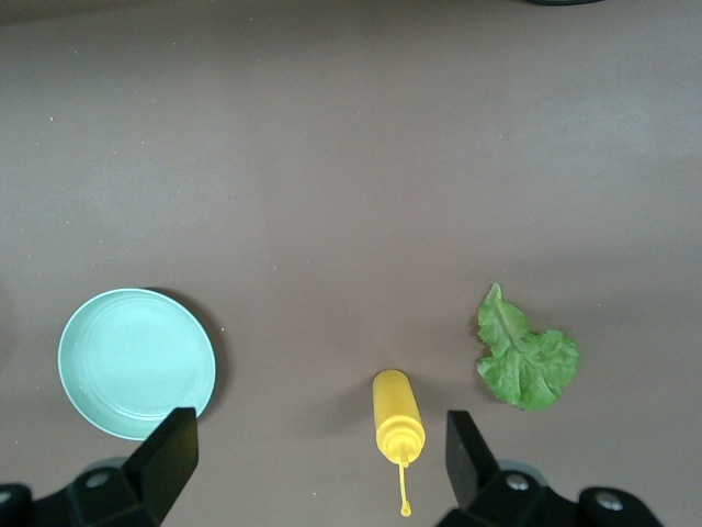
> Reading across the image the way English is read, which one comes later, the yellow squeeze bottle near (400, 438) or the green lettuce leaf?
the green lettuce leaf
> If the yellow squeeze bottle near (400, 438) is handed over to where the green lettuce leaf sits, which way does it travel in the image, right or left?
right
